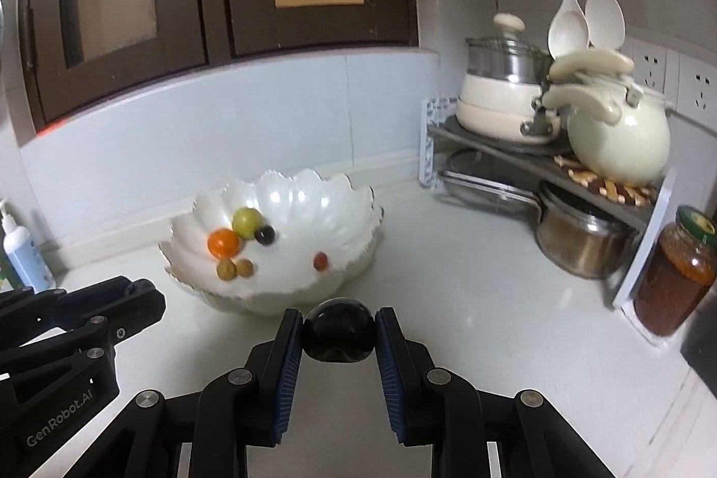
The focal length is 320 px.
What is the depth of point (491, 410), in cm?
6.4
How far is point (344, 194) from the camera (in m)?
0.46
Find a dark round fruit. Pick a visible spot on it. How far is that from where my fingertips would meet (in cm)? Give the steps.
Where the fingertips would meet: pixel (341, 319), depth ≈ 12.9 cm
Dark round fruit: pixel (339, 330), depth ≈ 11.2 cm
Ahead = object depth - fingertip depth = 11.2 - 12.9 = -1.7 cm
Right of the fingertips ≈ -0.1 cm
Down from the fingertips ≈ -0.1 cm
Straight-line distance = √(ahead² + right² + down²) = √((-1.7)² + (-0.1)² + (-0.1)²) = 1.7 cm
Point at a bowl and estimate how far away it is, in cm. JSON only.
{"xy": [360, 208], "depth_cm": 42.7}
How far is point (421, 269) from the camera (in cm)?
39.0
